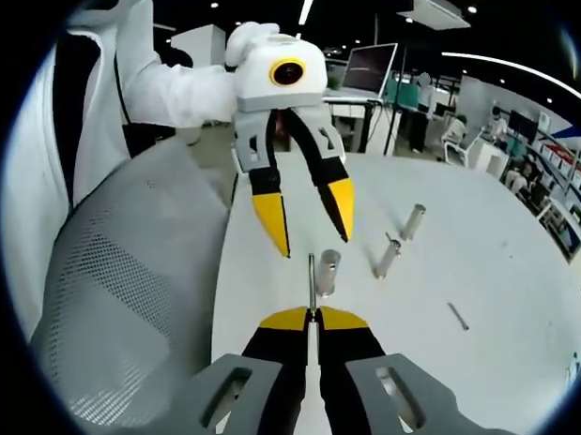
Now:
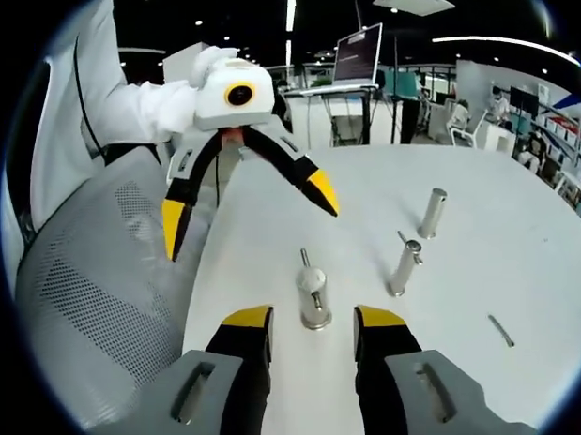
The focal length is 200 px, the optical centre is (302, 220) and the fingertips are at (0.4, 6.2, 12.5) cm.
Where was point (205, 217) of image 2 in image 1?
[224, 202]
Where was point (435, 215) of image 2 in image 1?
[414, 224]
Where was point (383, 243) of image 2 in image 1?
[371, 238]
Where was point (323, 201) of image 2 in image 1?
[335, 212]
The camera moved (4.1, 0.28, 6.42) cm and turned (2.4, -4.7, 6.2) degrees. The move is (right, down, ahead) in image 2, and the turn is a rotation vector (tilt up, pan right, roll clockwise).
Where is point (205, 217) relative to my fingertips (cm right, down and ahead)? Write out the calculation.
Match in image 1: (224, 202)
Lens distortion: too large to triangulate
Depth by eye ≈ 29.0 cm
Right of the camera ≈ -15.5 cm
Down from the camera ≈ -0.6 cm
From the fingertips = (right, down, depth) - fingertips = (-15.5, -0.6, 29.0) - (0.4, 6.2, 12.5) = (-15.9, -6.8, 16.5) cm
Between the fingers? no
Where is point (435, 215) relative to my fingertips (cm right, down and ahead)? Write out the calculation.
Match in image 1: (414, 224)
Lens distortion: too large to triangulate
Depth by eye ≈ 19.7 cm
Right of the camera ≈ 15.5 cm
Down from the camera ≈ -0.6 cm
From the fingertips = (right, down, depth) - fingertips = (15.5, -0.6, 19.7) - (0.4, 6.2, 12.5) = (15.1, -6.8, 7.2) cm
Between the fingers? no
